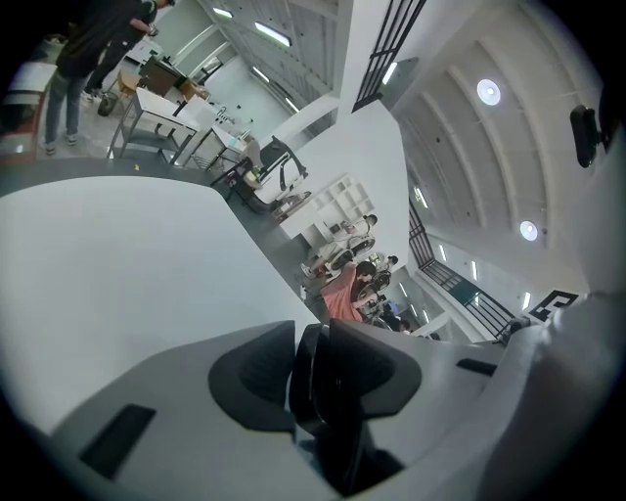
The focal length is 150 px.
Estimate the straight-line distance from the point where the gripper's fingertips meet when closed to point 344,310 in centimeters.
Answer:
192.6

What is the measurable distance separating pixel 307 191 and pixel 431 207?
7174 mm

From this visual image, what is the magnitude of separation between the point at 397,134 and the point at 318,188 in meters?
2.454

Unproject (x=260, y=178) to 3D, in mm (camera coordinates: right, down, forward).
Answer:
(-746, -1007, 2036)

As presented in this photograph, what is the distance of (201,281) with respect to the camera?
0.766 ft

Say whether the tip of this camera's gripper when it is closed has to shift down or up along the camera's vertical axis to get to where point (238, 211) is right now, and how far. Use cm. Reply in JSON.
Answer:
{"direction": "up", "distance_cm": 53.8}

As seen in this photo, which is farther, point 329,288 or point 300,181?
point 300,181

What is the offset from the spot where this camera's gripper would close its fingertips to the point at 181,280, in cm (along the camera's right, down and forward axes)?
(-22.7, 0.5, 9.1)

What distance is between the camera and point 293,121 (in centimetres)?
216.9

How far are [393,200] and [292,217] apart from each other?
2489mm

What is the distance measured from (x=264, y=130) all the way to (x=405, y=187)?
601.2cm

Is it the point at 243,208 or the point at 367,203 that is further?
the point at 367,203

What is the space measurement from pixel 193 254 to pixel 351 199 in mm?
3397

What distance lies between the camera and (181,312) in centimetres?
17.2

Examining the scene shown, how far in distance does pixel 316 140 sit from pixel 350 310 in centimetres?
355.6

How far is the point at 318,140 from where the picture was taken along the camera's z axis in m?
3.031

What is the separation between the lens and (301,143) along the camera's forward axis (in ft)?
16.907

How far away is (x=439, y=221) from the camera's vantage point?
6.324m

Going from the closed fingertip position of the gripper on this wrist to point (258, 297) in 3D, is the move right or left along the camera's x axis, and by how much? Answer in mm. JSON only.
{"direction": "left", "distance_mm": 132}

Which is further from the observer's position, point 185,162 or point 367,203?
point 367,203

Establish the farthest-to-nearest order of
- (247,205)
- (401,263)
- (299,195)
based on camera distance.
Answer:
1. (401,263)
2. (299,195)
3. (247,205)

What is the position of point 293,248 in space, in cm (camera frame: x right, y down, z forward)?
(-34.4, 4.1, 299.7)

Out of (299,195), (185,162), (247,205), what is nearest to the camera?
(185,162)

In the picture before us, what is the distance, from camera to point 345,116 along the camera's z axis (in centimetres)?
280.8

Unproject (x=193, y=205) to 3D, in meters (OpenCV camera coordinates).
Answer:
(-0.292, -0.100, 0.305)

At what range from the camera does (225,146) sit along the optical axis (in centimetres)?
159.1

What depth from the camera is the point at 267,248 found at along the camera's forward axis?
2111 millimetres
